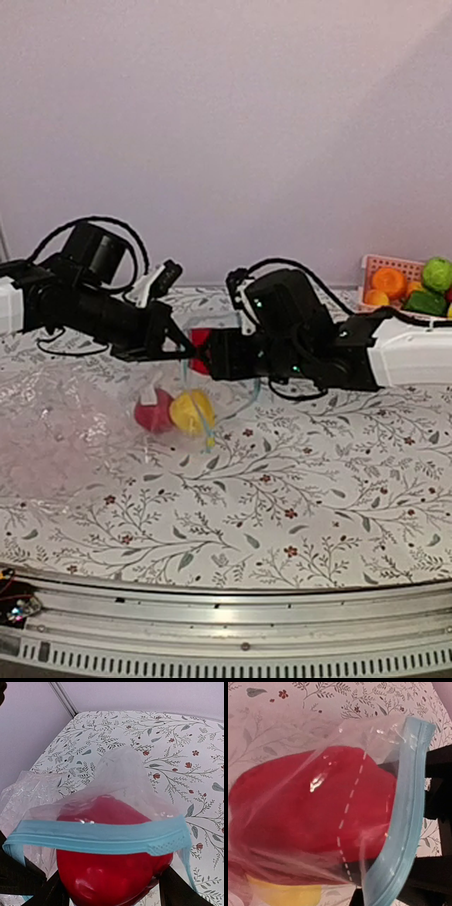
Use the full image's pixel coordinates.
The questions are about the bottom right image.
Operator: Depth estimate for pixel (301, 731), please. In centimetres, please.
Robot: 30.7 centimetres
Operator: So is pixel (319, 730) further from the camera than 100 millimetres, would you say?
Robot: yes
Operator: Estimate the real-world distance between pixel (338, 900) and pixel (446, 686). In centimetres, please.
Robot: 69.4 centimetres
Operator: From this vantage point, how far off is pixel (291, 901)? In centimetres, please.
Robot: 18.1 centimetres
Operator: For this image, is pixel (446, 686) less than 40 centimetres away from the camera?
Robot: no
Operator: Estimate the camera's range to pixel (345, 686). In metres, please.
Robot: 0.368 metres
